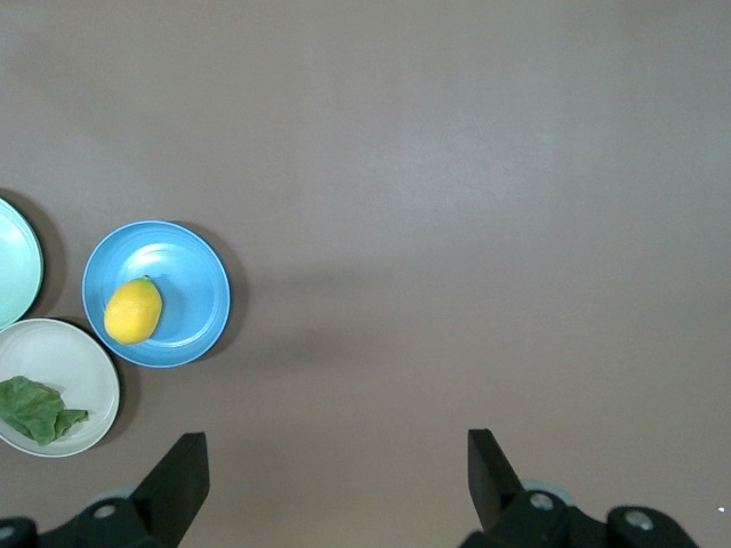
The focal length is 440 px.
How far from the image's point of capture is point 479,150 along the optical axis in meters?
0.571

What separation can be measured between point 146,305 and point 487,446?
52.2cm

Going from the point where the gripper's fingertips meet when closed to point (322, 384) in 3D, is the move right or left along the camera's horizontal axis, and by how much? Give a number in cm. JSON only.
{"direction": "left", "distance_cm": 5.3}

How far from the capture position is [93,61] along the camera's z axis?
570 mm

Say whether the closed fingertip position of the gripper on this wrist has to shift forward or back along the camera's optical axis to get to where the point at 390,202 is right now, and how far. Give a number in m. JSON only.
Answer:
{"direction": "forward", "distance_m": 0.419}

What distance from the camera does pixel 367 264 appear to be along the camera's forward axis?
1.948 feet

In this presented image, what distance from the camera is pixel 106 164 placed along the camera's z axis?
58.6 centimetres

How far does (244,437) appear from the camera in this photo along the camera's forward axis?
2.062ft

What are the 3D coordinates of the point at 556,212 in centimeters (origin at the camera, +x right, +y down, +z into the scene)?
(24.7, -8.3, 57.9)

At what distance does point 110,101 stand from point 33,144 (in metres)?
0.121

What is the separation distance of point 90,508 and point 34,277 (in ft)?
2.022

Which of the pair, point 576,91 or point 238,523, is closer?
point 576,91

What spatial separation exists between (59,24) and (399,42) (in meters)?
0.437

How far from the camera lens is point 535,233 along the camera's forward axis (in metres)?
0.583

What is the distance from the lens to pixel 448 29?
553 millimetres

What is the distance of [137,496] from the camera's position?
0.375 feet

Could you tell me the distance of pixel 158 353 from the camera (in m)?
0.597

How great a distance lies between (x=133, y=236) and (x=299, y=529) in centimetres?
47.7

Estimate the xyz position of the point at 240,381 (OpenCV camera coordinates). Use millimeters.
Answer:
(-179, 149, 618)

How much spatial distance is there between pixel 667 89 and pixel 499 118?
0.214 m

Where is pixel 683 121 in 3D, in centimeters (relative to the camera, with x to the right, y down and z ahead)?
(40.3, -19.7, 56.0)

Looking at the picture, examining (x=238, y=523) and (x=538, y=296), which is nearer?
(x=538, y=296)

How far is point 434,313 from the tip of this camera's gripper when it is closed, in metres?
0.447

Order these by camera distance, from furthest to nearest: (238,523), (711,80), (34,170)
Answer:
(238,523)
(34,170)
(711,80)

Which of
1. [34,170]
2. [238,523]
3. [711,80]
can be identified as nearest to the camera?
[711,80]

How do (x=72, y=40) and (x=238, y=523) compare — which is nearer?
(x=72, y=40)

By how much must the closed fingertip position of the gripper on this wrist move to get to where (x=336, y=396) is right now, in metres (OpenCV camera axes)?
(-0.034, 0.109, 0.454)
